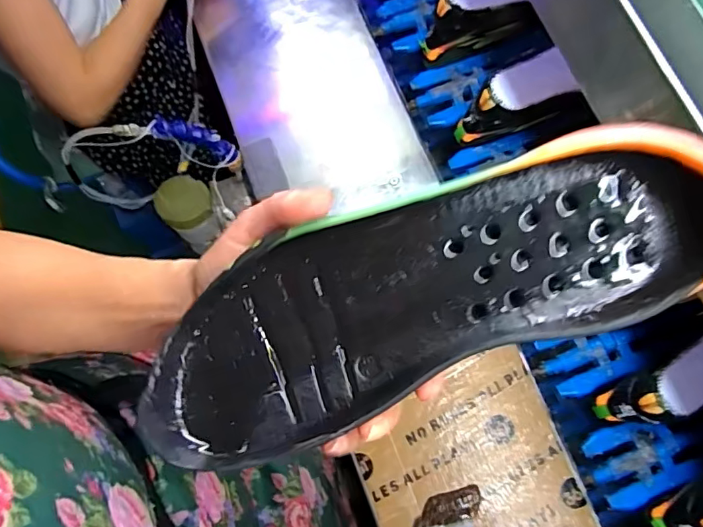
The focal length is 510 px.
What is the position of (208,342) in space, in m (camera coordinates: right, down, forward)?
(-0.068, 0.039, 0.251)

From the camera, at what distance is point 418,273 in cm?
23.1

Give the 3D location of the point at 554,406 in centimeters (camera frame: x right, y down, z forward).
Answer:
(33.0, 23.4, 79.5)

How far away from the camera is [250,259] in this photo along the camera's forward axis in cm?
24.3

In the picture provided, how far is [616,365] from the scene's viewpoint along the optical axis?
61.4 centimetres

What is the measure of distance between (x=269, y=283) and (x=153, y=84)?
79.1 cm

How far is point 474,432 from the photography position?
583 millimetres

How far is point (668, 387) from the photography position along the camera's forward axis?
1.703ft

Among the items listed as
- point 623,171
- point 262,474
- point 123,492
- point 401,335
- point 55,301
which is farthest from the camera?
point 262,474

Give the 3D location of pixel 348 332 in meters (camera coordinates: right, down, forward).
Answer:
(-0.001, 0.034, 0.244)

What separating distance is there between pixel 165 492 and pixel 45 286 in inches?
6.51

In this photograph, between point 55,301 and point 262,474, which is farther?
point 262,474

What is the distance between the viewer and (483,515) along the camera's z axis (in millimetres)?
556

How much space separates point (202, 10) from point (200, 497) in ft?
2.500

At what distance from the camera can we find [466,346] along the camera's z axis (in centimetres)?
21.9

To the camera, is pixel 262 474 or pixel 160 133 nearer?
pixel 262 474

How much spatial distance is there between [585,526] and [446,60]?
2.109ft

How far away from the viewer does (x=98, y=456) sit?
291 mm

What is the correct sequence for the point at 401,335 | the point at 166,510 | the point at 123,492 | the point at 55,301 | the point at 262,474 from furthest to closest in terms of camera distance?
the point at 262,474, the point at 166,510, the point at 55,301, the point at 123,492, the point at 401,335

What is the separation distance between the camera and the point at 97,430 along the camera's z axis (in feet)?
1.056

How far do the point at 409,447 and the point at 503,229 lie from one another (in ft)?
1.443

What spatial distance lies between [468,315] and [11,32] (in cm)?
68.2

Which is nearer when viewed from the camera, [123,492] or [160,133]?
[123,492]
